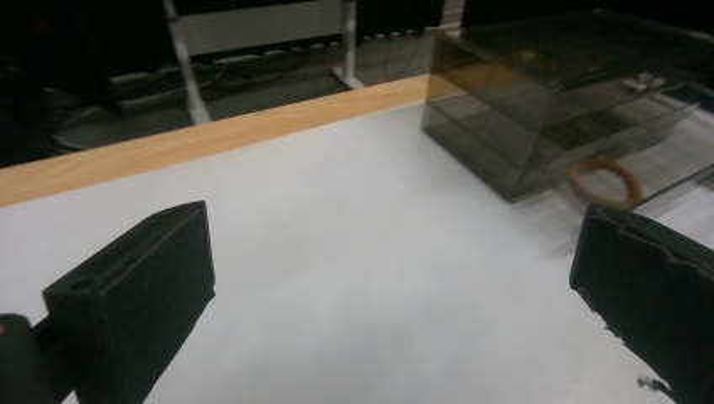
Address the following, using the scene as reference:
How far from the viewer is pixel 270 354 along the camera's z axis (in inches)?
8.30

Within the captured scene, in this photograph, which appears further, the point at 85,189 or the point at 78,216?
the point at 85,189

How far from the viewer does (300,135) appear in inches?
14.96

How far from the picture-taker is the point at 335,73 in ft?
6.26

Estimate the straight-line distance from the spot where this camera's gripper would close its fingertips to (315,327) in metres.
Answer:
0.14

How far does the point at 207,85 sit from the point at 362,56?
2.930 ft

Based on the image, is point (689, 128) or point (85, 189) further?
point (689, 128)

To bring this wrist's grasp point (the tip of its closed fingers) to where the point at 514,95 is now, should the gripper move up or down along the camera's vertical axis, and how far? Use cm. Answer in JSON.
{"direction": "up", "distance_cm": 8.8}

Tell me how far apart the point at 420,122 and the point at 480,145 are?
10.1 cm

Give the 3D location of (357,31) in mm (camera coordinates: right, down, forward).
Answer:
(4, -1039, 2207)

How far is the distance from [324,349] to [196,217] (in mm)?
158

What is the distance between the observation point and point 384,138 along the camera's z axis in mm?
379

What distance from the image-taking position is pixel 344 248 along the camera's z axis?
0.27 m

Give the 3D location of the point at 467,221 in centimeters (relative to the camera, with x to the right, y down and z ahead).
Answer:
(8.9, 1.5, 29.5)

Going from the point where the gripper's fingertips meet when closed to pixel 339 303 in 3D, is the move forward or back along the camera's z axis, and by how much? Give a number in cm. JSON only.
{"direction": "forward", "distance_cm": 12.2}

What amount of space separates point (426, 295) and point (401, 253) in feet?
0.12

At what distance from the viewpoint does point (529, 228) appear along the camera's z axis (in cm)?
29.2

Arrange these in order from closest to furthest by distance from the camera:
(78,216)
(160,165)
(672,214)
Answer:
(78,216) → (672,214) → (160,165)

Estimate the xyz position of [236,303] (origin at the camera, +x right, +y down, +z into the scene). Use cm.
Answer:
(-7.7, 6.5, 23.4)

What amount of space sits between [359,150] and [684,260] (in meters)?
0.31

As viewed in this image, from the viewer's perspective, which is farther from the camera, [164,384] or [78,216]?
[78,216]

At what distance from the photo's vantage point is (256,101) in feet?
5.68

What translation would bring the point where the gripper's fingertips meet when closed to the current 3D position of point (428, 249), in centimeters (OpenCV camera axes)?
(4.3, 2.8, 15.9)

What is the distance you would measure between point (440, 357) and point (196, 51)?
1.65 metres

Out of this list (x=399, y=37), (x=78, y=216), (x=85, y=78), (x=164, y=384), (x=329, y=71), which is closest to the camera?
(x=164, y=384)

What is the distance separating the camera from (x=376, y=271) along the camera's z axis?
0.838 feet

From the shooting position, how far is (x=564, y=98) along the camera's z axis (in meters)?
0.26
